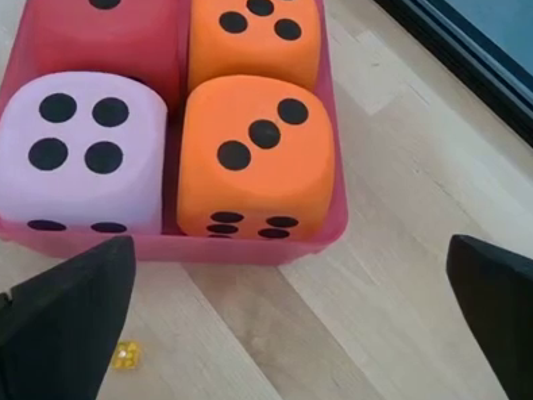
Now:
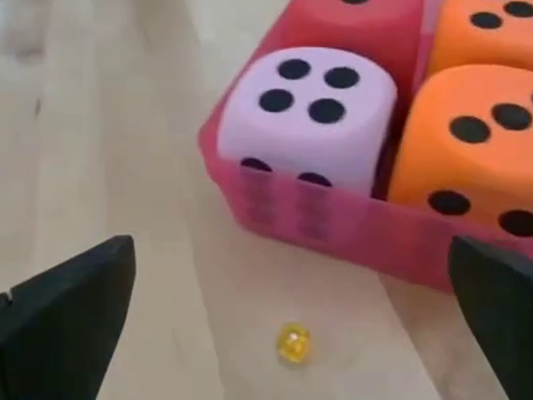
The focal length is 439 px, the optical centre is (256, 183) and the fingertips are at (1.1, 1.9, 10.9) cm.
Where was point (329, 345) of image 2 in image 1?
[154, 340]
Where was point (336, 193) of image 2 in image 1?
[132, 234]
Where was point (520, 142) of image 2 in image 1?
[273, 160]
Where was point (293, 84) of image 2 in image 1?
[62, 129]
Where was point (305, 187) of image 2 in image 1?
[102, 237]
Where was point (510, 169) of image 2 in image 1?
[269, 189]
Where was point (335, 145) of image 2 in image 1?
[120, 194]
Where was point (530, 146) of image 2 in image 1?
[282, 162]
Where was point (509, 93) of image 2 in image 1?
[260, 109]
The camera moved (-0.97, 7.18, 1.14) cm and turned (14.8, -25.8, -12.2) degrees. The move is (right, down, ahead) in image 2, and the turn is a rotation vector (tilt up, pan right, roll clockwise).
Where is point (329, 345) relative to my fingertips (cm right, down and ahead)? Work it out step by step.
Match in image 1: (154, 340)
Lens distortion: small
With the camera's turn undone = (154, 340) rotated by (-14.8, 25.8, 12.2) degrees = (306, 473)
Parallax in y = 473 - 345 = 128 px
Pixels from centre = 473 - 183 = 290 px
Depth = (focal length * move down - pixels from centre * move ahead) / parallax = (439 * 7.18 - 290 * 1.14) / 128 = (3152.02 - 330.6) / 128 = 2821.42 / 128 = 22.0 cm
Right of the camera = (x - centre x) * depth / focal length = (329 - 256) * 22.0 / 439 = 3.7 cm
Down from the camera = (y - centre y) * depth / focal length = (345 - 183) * 22.0 / 439 = 8.1 cm
From the fingertips = (right, down, depth) - fingertips = (3.7, 8.1, 22.0) - (1.1, 1.9, 10.9) = (2.6, 6.2, 11.1) cm
Would closing now pinch that exact spot? no
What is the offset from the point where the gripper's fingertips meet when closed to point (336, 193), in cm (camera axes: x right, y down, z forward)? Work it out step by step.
Match in image 1: (132, 234)
Lens distortion: small
With the camera's turn undone = (132, 234) rotated by (-14.8, 25.8, 12.2) degrees = (311, 345)
Parallax in y = 345 - 193 = 152 px
Pixels from centre = 345 - 183 = 162 px
Depth = (focal length * move down - pixels from centre * move ahead) / parallax = (439 * 7.18 - 162 * 1.14) / 152 = (3152.02 - 184.68) / 152 = 2967.34 / 152 = 19.5 cm
Right of the camera = (x - centre x) * depth / focal length = (336 - 256) * 19.5 / 439 = 3.6 cm
Down from the camera = (y - centre y) * depth / focal length = (193 - 183) * 19.5 / 439 = 0.4 cm
From the fingertips = (right, down, depth) - fingertips = (3.6, 0.4, 19.5) - (1.1, 1.9, 10.9) = (2.5, -1.5, 8.6) cm
Would closing now pinch that exact spot? no
